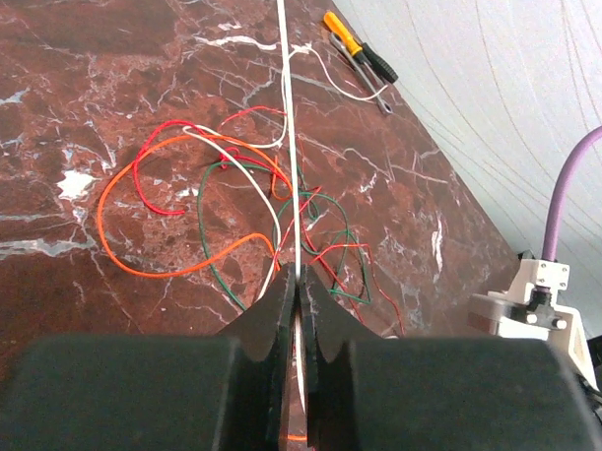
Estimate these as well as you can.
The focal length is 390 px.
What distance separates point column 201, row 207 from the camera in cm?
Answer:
The depth is 24.7 centimetres.
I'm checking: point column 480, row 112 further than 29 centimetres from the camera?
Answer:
yes
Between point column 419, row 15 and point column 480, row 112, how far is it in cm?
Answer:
It comes to 18.3 centimetres.
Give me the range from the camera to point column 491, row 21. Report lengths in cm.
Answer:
Looks like 56.0 centimetres.
